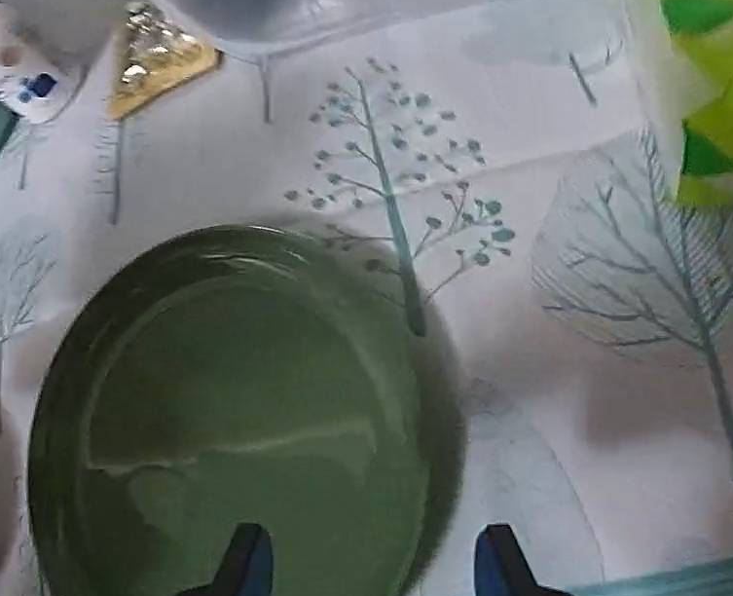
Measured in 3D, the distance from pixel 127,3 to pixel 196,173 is 19.4cm.
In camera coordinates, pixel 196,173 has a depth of 26.9cm.
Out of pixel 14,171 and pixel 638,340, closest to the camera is pixel 638,340.
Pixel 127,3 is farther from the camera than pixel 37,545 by 15.1cm.
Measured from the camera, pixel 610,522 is 16.1cm away.
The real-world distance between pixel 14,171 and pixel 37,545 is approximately 24.8cm.
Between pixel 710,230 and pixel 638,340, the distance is 4.9cm.
